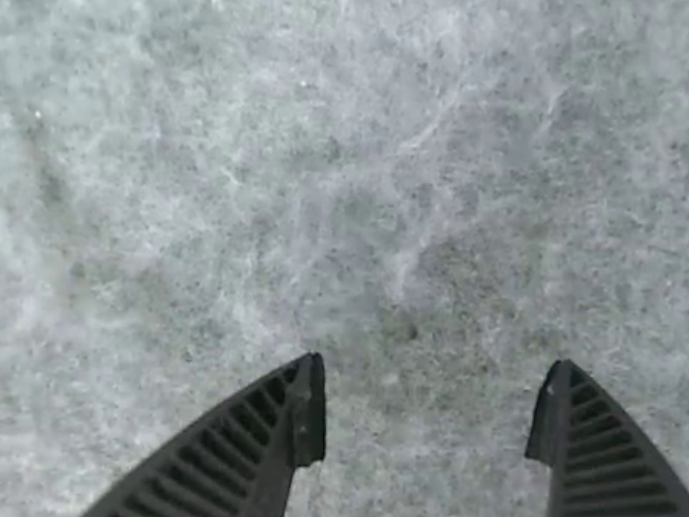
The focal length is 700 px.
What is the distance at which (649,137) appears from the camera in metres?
0.154

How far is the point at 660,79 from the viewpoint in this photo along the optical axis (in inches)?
6.05

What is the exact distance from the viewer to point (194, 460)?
0.099 meters

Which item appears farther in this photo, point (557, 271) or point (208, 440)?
point (557, 271)

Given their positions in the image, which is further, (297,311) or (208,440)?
(297,311)

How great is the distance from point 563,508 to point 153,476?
0.054m

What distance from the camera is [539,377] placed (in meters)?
0.155

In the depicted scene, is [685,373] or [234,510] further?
[685,373]

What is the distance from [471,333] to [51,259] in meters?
0.092

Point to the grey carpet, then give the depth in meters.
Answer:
(329, 130), 0.151 meters

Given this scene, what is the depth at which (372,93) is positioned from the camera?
0.151 m

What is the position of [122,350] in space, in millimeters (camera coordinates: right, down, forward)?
(-48, 20, 151)

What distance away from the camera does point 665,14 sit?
0.502 ft

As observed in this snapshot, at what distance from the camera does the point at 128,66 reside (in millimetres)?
150

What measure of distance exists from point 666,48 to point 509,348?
7.4 cm

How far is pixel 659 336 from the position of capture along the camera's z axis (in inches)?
6.13

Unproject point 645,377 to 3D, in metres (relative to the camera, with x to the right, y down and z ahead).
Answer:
(0.067, 0.027, 0.156)
